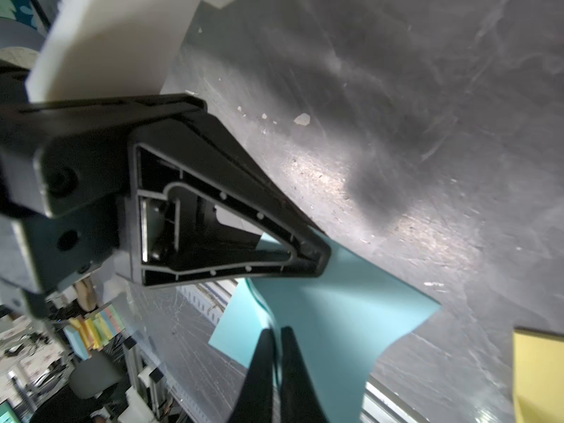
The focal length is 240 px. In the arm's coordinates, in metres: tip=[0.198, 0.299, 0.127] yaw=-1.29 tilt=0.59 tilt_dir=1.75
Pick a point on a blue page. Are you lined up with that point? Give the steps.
Blue page: at (360, 303)
Where the gripper would land: (356, 222)
Offset right in the image ≈ 0.025 m
Offset up in the image ≈ 0.006 m (as if seen from straight overhead; perspective puts the point's pixel below the landing spot)
Image right, in the arm's axes = (cos(yaw), sin(yaw)) = (cos(-1.29), sin(-1.29)) = (0.277, -0.961)
Image up, in the arm's axes = (-sin(yaw), cos(yaw)) = (0.961, 0.277)
Move = offset right * image right + offset up * image up = 0.025 * (0.277, -0.961) + 0.006 * (0.961, 0.277) = (0.013, -0.022) m
Goal = tip + move = (0.198, 0.299) + (0.013, -0.022) = (0.211, 0.277) m
Distance to move = sqrt(0.013^2 + (-0.022)^2) = 0.026 m
Lined up (within 0.02 m)? 0.026 >= 0.02, so no
